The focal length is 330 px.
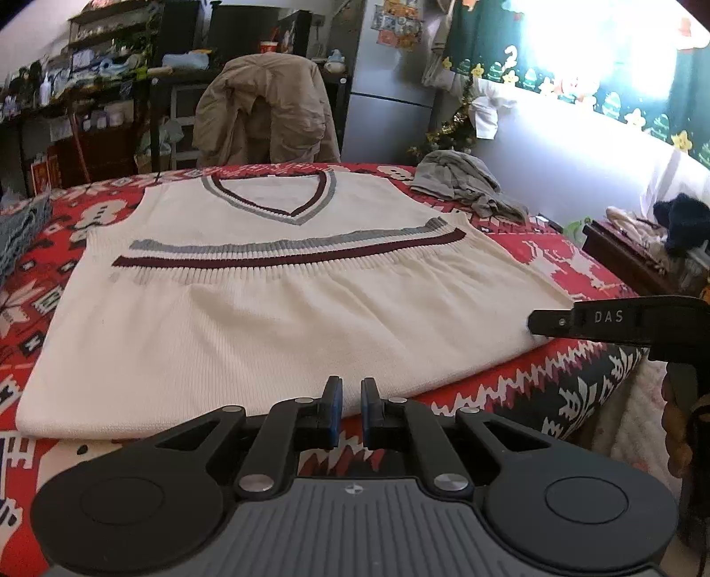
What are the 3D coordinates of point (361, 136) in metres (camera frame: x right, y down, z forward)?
(0.032, -0.915, 1.579)

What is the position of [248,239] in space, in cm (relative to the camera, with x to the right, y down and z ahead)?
(-9.9, -6.5, 29.1)

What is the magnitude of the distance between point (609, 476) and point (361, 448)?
0.121 m

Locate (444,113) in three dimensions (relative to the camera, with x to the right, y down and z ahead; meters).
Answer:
(0.488, -1.076, 1.537)

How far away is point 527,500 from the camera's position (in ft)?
0.161

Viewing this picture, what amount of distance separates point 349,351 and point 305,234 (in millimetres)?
160

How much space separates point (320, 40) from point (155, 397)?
226.8cm

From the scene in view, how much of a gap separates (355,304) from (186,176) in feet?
1.346

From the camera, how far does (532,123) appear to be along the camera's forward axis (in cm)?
109.4

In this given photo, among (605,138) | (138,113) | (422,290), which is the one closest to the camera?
(422,290)

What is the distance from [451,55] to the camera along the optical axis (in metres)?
1.146

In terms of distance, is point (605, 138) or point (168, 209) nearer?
point (168, 209)

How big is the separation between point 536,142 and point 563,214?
0.331 meters

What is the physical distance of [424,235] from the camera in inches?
13.31

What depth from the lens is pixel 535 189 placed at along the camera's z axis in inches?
46.96

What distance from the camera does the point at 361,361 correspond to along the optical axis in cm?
18.9

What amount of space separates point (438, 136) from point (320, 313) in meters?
1.582

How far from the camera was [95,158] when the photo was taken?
1.182 metres

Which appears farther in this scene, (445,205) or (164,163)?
(164,163)

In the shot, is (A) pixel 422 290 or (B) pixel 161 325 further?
(A) pixel 422 290

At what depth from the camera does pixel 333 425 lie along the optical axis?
9.4 cm

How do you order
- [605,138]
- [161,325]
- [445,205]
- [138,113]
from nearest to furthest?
[161,325] → [445,205] → [605,138] → [138,113]

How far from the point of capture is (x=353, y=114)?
148.5 centimetres
